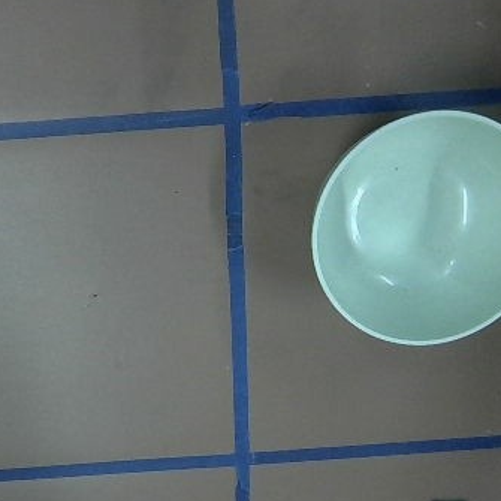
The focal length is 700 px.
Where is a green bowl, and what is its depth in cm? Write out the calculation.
Position in the image: (432, 225)
Opposite edges: (377, 131), (487, 324)
Span in pixels = sqrt((487 - 377)^2 + (324 - 131)^2) = 222 px
Physical span: about 13.0 cm
Distance from the camera = focal length * physical span / span in pixels = 700 * 13.0 / 222 = 41.0 cm
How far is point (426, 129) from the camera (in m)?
0.401
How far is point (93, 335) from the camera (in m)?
0.463
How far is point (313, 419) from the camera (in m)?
0.485
